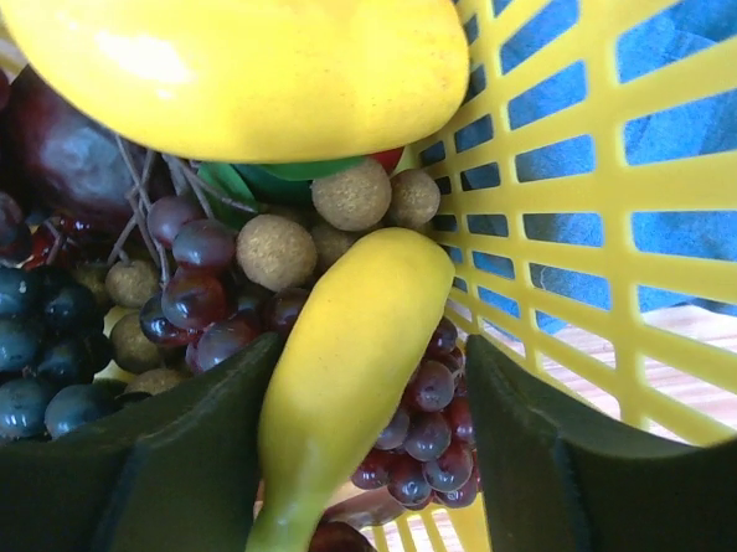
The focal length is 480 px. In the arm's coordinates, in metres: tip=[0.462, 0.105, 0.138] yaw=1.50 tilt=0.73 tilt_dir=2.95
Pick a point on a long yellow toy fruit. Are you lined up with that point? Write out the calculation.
Long yellow toy fruit: at (354, 350)
Where the gripper would land if lowered vertically: (372, 348)
Error right in the image ≈ -0.006 m
Error up in the image ≈ 0.007 m
Image right, in the arm's axes = (cos(yaw), sin(yaw)) = (cos(1.50), sin(1.50)) = (0.071, 0.997)
Image up, in the arm's axes = (-sin(yaw), cos(yaw)) = (-0.997, 0.071)
Move = error right × image right + error up × image up = -0.006 × (0.071, 0.997) + 0.007 × (-0.997, 0.071) = (-0.007, -0.005) m
New position = tip + move = (0.462, 0.105) + (-0.007, -0.005) = (0.455, 0.100) m
Distance to move = √((-0.007)² + (-0.005)²) = 0.009 m
Lined up (within 0.02 m)? 0.009 < 0.02, so yes
